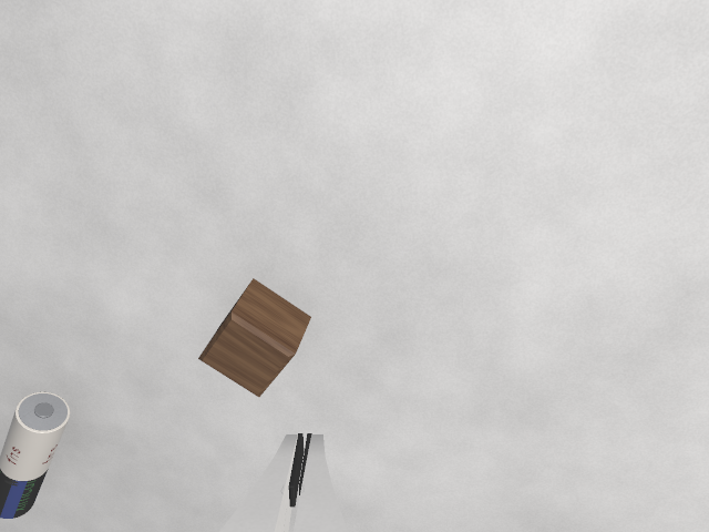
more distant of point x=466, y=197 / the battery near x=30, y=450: the battery near x=30, y=450
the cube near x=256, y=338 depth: 19.1 centimetres
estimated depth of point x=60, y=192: 20.7 centimetres
